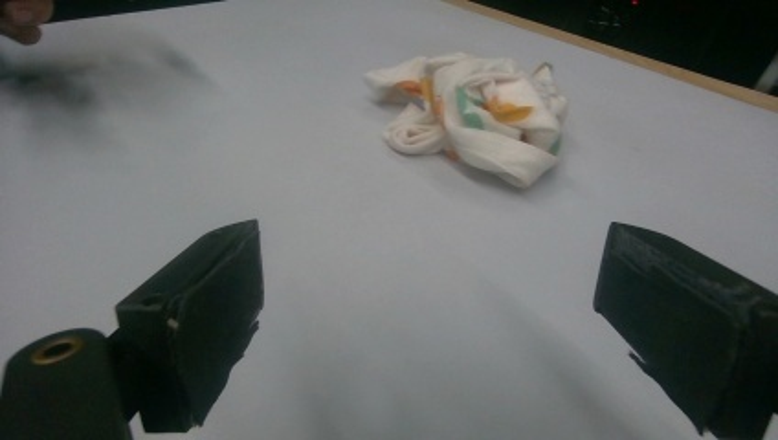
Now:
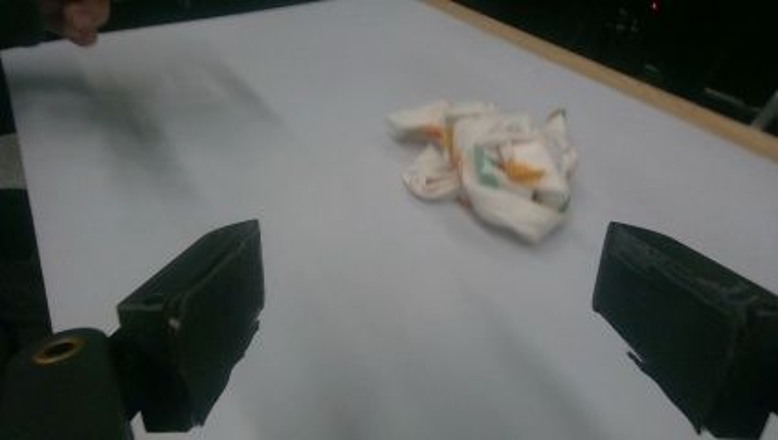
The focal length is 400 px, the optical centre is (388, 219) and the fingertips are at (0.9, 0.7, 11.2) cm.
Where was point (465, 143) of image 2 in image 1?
[445, 86]
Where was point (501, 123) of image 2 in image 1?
[484, 66]
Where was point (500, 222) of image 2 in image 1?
[487, 166]
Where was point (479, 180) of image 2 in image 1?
[463, 122]
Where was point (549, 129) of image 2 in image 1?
[536, 79]
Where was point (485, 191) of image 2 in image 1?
[469, 132]
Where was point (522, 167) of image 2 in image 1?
[507, 105]
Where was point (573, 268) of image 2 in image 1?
[569, 213]
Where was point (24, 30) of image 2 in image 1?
out of view
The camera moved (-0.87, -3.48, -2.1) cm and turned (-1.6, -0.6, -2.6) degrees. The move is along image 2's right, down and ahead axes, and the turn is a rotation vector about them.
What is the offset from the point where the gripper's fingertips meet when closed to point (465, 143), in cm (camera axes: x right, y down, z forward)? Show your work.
In image 1: (445, 86)
Lens distortion: small
With the camera's turn undone = (445, 86) rotated by (1.6, 0.6, 2.6) degrees = (456, 76)
Parallax in y = 76 - 143 = -67 px
Pixels from centre = 76 - 219 = -143 px
Depth = (focal length * move down - pixels from centre * move ahead) / parallax = (400 * (-3.48) - (-143) * (-2.1)) / (-67) = (-1392 - 300.3) / (-67) = -1692.3 / (-67) = 25.3 cm
Right of the camera = (x - centre x) * depth / focal length = (465 - 388) * 25.3 / 400 = 4.9 cm
Down from the camera = (y - centre y) * depth / focal length = (143 - 219) * 25.3 / 400 = -4.8 cm
From the fingertips = (right, down, depth) - fingertips = (4.9, -4.8, 25.3) - (0.9, 0.7, 11.2) = (4.0, -5.5, 14.1) cm
If I closed now, would that point be between the fingertips? no
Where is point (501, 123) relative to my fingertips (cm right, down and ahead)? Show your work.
In image 1: (484, 66)
Lens distortion: small
With the camera's turn undone = (484, 66) rotated by (1.6, 0.6, 2.6) degrees = (497, 57)
Parallax in y = 57 - 123 = -66 px
Pixels from centre = 57 - 219 = -162 px
Depth = (focal length * move down - pixels from centre * move ahead) / parallax = (400 * (-3.48) - (-162) * (-2.1)) / (-66) = (-1392 - 340.2) / (-66) = -1732.2 / (-66) = 26.2 cm
Right of the camera = (x - centre x) * depth / focal length = (501 - 388) * 26.2 / 400 = 7.4 cm
Down from the camera = (y - centre y) * depth / focal length = (123 - 219) * 26.2 / 400 = -6.3 cm
From the fingertips = (right, down, depth) - fingertips = (7.4, -6.3, 26.2) - (0.9, 0.7, 11.2) = (6.5, -7.0, 15.0) cm
If I closed now, would that point be between the fingertips? no
